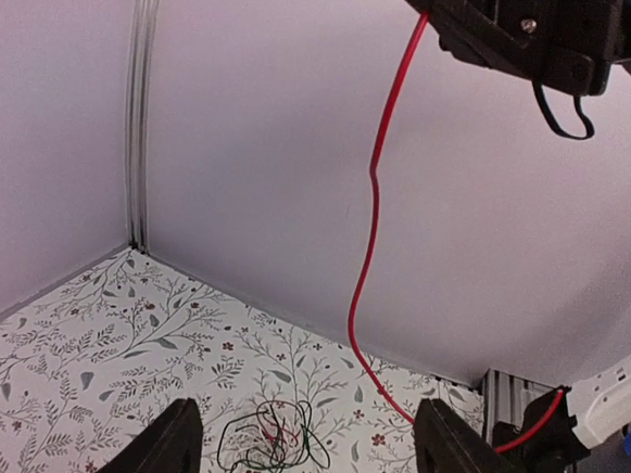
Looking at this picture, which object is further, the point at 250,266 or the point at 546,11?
the point at 250,266

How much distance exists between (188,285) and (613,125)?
2.290 feet

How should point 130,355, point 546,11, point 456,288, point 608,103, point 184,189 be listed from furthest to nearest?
point 184,189 > point 456,288 > point 130,355 > point 608,103 > point 546,11

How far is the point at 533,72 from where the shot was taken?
0.135m

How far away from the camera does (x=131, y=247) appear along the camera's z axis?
719mm

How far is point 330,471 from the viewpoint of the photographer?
36.7 centimetres

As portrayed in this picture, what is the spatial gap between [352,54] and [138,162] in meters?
0.450

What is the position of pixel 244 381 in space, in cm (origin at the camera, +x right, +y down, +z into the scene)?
(-9.4, 19.4, 46.5)

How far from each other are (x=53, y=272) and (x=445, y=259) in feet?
2.165

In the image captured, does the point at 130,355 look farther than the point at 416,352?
No

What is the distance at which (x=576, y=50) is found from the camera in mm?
124

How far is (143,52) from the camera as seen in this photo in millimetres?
552

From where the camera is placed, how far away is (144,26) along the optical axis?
1.737 ft

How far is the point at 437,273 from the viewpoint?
20.81 inches

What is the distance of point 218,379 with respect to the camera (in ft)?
1.499

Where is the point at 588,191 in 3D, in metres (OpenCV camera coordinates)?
(0.365, -0.059, 0.402)

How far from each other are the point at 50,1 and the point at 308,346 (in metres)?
0.655

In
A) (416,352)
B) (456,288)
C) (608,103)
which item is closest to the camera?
(608,103)

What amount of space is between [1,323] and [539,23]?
0.692m

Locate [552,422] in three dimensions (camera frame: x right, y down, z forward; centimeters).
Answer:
(24.9, 19.5, 30.1)

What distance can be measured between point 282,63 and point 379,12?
156mm

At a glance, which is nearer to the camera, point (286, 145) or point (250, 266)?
point (286, 145)

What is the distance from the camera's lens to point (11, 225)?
0.439 meters
